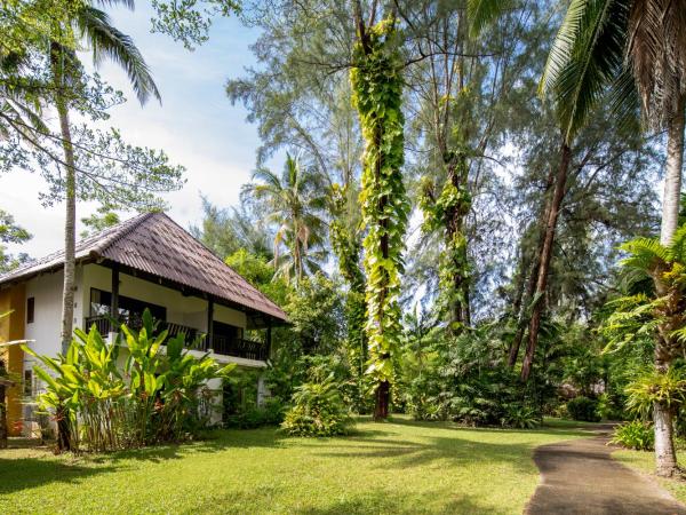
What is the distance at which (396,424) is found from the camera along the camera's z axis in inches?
573

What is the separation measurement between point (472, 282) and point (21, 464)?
51.1ft

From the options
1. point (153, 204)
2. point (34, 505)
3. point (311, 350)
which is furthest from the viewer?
point (311, 350)

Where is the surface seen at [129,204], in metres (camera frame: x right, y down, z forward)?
(-2.95, -0.73, 7.27)

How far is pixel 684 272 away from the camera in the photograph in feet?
24.0

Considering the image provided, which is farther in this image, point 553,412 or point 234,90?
point 553,412

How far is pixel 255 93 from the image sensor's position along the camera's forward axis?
742 inches

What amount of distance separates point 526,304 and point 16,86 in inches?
591

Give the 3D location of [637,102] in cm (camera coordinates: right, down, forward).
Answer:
(575, -302, 1027)

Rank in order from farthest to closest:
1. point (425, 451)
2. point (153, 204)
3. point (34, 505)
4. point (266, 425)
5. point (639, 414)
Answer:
point (266, 425) → point (639, 414) → point (425, 451) → point (153, 204) → point (34, 505)

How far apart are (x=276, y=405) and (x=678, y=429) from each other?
946 centimetres

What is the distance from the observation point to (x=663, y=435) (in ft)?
25.1

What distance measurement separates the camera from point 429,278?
21.4 meters

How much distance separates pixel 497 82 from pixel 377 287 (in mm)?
9093

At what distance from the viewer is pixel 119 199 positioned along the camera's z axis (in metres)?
7.17

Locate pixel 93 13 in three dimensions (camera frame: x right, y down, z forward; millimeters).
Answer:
(-5715, -5584, 12039)

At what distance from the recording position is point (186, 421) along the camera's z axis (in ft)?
34.0

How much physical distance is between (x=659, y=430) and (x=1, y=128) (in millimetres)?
9815

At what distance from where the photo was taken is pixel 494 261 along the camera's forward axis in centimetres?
2056

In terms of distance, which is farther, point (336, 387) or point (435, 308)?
point (435, 308)

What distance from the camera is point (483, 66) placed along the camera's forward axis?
17922mm

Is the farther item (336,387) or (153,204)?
(336,387)

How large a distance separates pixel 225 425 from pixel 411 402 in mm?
6682
